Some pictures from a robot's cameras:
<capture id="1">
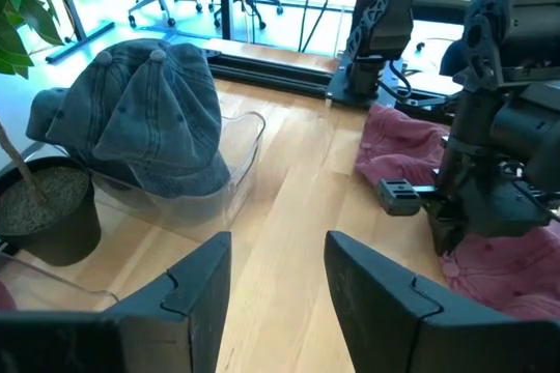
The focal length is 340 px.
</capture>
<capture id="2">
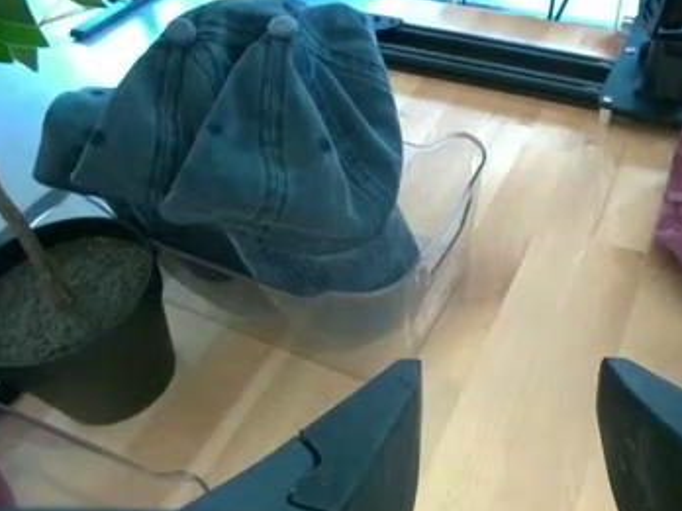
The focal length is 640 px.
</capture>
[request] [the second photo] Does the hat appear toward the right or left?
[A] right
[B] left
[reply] B
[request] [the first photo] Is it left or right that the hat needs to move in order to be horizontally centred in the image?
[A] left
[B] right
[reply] B
